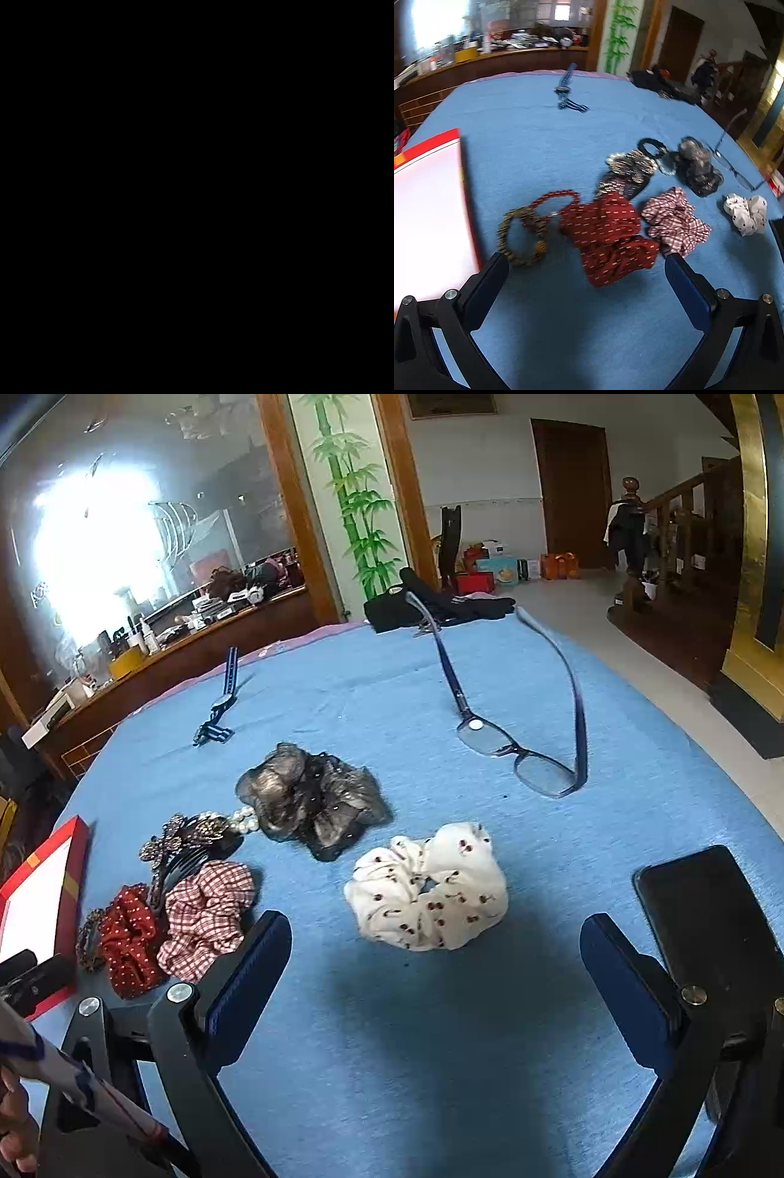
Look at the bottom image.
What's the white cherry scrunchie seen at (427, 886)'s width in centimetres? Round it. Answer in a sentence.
For the white cherry scrunchie seen at (427, 886), the width is 8 centimeters.

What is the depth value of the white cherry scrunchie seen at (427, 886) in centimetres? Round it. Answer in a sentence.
The estimated depth of the white cherry scrunchie seen at (427, 886) from the camera is 20 centimeters.

